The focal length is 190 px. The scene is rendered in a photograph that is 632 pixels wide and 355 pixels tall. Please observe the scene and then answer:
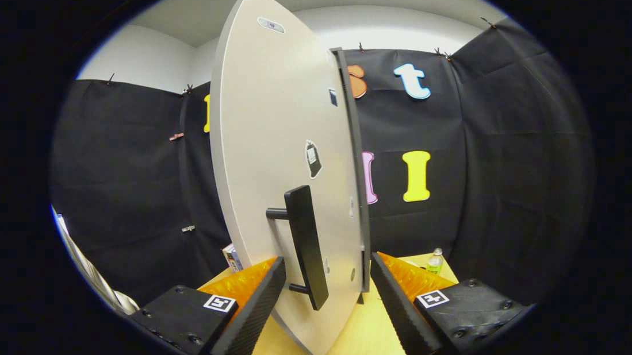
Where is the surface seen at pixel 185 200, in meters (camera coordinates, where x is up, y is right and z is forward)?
(-0.156, -0.803, 0.950)

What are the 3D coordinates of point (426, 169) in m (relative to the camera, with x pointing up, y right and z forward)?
(0.052, 0.587, 0.878)

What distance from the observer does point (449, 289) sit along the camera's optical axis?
6.2 centimetres

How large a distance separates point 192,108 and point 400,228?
1.531 m

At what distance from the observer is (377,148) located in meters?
0.910

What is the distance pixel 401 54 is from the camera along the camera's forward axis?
794 mm

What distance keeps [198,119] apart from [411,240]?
1.538 meters

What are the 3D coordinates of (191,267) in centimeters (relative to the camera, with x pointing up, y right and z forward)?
(-63.7, -78.2, 84.8)

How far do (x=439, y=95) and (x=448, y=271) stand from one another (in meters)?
1.032

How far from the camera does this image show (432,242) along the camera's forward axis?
0.922 m

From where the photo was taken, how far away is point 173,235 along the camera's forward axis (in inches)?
32.20

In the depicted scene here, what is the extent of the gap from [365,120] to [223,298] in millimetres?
971

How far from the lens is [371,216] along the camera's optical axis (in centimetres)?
95.7

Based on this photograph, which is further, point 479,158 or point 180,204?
point 180,204

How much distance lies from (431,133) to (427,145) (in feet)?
0.268

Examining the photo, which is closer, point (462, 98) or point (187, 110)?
point (462, 98)

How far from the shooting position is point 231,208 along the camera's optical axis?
0.127 m

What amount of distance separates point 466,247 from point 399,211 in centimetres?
55.8

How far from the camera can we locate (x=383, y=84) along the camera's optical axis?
2.780ft

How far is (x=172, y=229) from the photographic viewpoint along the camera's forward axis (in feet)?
2.700

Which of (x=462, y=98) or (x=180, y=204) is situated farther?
(x=180, y=204)
